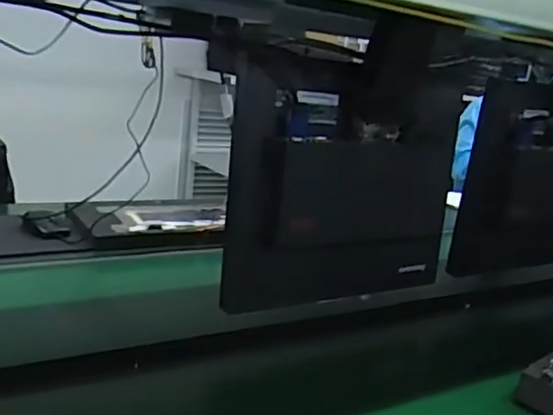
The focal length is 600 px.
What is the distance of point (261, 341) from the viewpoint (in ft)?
2.665

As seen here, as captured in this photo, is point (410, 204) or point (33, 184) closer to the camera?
point (410, 204)

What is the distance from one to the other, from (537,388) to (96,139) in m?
2.247

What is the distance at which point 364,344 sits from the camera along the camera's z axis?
2.850 feet

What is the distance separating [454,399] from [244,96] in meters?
0.428

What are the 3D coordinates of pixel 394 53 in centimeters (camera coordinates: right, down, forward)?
(14.3, -18.5, 72.5)

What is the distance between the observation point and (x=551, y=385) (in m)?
0.662

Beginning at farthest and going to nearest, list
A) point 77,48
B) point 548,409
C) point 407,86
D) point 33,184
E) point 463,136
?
point 33,184
point 77,48
point 463,136
point 407,86
point 548,409

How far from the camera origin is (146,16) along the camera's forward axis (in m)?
0.890

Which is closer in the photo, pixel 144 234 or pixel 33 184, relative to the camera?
pixel 144 234

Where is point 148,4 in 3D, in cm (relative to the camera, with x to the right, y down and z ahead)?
(-18.5, -29.2, 87.9)

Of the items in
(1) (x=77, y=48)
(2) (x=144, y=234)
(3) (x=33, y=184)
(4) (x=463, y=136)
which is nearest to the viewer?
(4) (x=463, y=136)

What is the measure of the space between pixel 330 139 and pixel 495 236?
367 mm

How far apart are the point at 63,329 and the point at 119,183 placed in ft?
0.849

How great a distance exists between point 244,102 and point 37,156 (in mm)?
2198

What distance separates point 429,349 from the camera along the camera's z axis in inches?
36.11

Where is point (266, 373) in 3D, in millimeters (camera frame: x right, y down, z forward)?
(-13, 227, 817)

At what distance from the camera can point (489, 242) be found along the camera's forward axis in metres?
0.937

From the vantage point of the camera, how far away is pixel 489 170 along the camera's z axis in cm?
90.0

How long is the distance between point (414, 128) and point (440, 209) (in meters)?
0.161

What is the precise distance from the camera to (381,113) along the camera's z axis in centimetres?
76.1

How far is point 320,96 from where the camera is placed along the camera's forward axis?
73.0 centimetres

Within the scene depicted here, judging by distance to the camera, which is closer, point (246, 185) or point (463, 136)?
point (246, 185)
